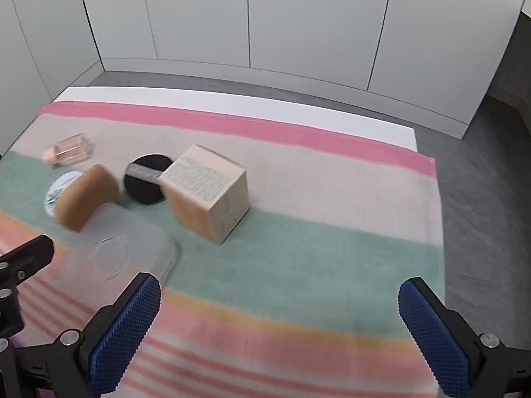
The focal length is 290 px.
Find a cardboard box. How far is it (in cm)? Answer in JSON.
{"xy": [205, 186], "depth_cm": 18.7}
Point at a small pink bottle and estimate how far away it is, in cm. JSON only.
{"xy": [75, 148], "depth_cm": 25.8}
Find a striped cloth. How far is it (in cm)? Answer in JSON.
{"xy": [277, 381], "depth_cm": 15.8}
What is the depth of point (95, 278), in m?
0.173
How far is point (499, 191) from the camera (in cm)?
82.4
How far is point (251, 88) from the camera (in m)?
1.100
